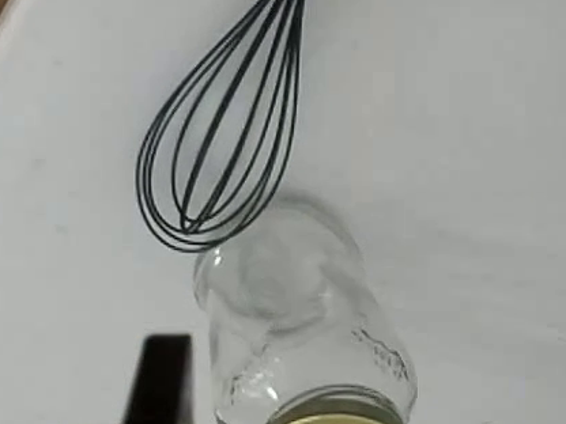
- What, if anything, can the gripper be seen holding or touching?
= Nothing that can be clearly seen
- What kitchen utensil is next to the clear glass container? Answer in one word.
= Whisk
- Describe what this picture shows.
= A black wire whisk and a clear glass jar with a gold-coloured part at one end are on a white surface, with a blurry dark object at the bottom edge.
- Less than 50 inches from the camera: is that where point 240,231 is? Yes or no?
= yes
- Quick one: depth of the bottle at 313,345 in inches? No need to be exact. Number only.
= 16
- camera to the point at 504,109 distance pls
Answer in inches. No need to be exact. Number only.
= 21
